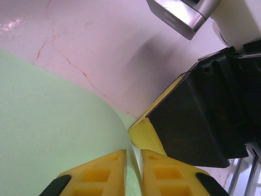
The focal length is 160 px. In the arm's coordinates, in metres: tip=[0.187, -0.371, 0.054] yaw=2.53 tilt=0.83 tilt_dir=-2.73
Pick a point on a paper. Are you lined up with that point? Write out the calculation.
Paper: at (49, 122)
Where the gripper would land if lowered vertically: (109, 152)
Offset right in the image ≈ -0.045 m
Offset up in the image ≈ 0.021 m
Image right, in the arm's axes = (cos(yaw), sin(yaw)) = (cos(2.53), sin(2.53)) = (-0.819, 0.574)
Image up, in the arm's axes = (-sin(yaw), cos(yaw)) = (-0.574, -0.819)
Move = offset right × image right + offset up × image up = -0.045 × (-0.819, 0.574) + 0.021 × (-0.574, -0.819) = (0.025, -0.043) m
Goal = tip + move = (0.187, -0.371) + (0.025, -0.043) = (0.212, -0.414) m
Distance to move = √(0.025² + (-0.043)²) = 0.050 m
Lined up (within 0.02 m)? 0.050 ≥ 0.02, so no
